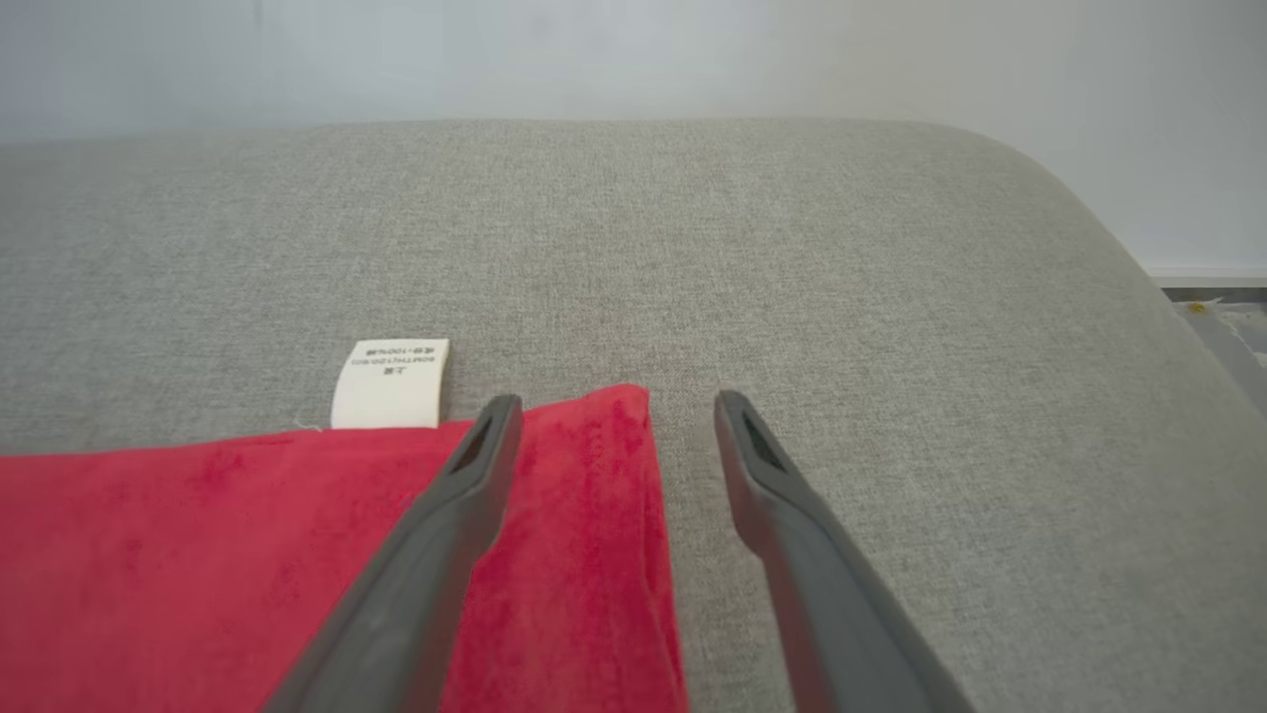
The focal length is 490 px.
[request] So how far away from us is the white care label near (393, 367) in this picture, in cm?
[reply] Close to 13.8 cm.
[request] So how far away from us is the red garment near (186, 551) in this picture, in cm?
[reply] Close to 10.7 cm.
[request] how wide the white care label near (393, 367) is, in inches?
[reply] Something like 1.1 in.
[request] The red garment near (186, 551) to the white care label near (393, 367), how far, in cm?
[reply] Estimated: 6.2 cm.
